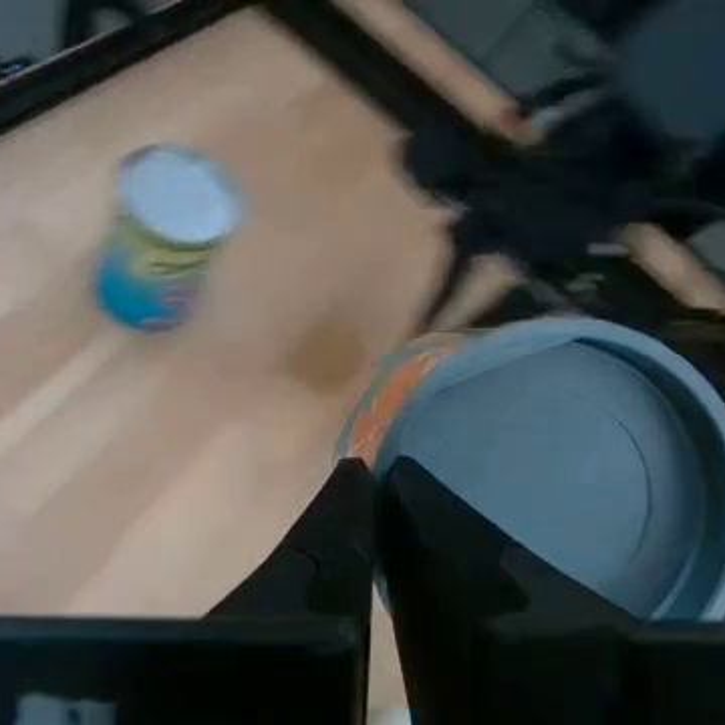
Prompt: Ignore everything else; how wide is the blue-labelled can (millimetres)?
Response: 57 mm

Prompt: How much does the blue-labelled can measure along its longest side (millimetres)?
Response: 109 mm

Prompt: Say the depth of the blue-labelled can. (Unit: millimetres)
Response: 344 mm

